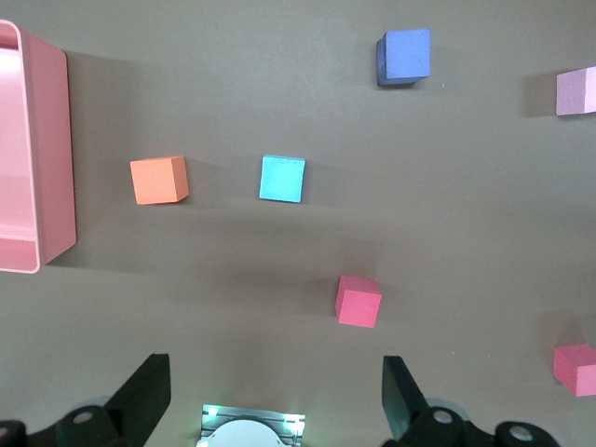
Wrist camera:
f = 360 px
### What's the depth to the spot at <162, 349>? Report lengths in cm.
65.5 centimeters.

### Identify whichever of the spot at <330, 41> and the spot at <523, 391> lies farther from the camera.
The spot at <523, 391>.

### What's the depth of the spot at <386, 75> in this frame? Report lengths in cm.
49.0 centimeters.

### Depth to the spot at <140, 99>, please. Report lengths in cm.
54.5 centimeters.

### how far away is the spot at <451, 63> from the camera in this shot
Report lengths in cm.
53.3 centimeters.

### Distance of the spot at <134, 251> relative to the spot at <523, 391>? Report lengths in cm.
75.9 centimeters.

